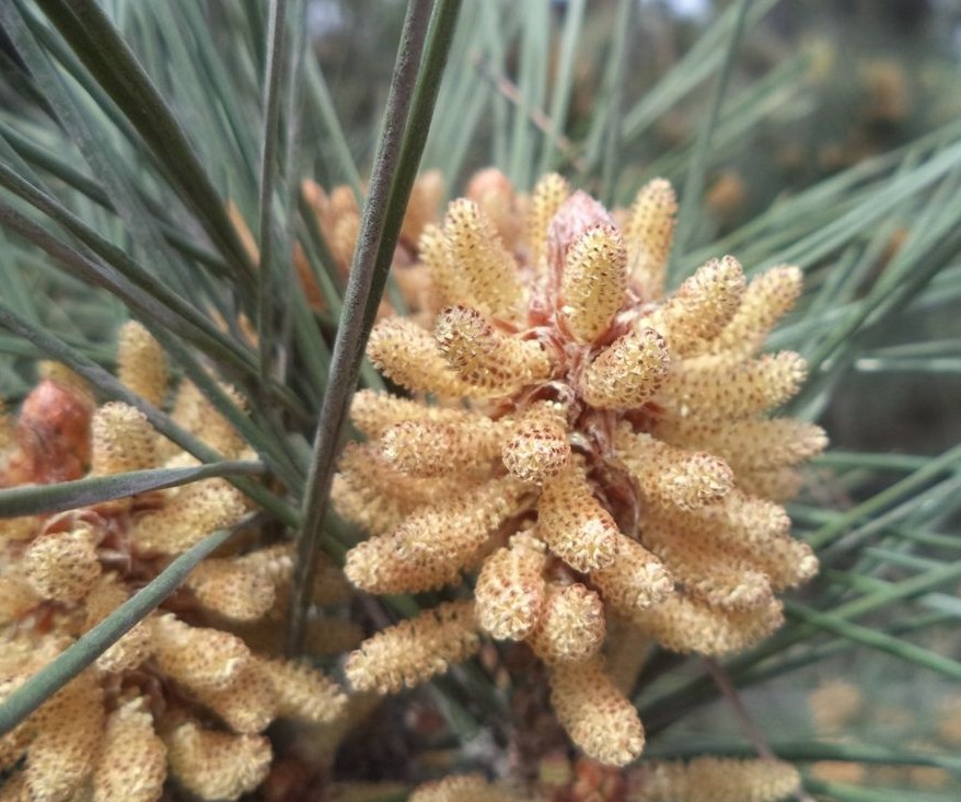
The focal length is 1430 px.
What depth does the camera see the male pine cone at column 575, row 450 at, in centimetres? No need to be exact. Just the number.
=> 14
What depth does the camera see the pale yellow catkin at column 415, row 649 at, in centimetres? No need to be exact. Just the number.
=> 14
What depth does the camera see the point at column 381, row 676 at, in centimetres? No need to be exact. Just the number.
=> 13
What depth does the camera see the point at column 753, row 386 at, in centimetres? No need to be exact. Just the number.
=> 14
What depth does the camera see the point at column 737, row 548 at, in centimetres? No need to be exact. Just the number.
=> 14
What depth does the camera see the point at column 106, row 421 at, in centimetres? No need to be exact. Just the number.
=> 13
Please determine how far apart the point at column 381, row 676 and the male pine cone at column 575, row 450 are. Measure in centimetres. No need to be exact. Just the number.
=> 3
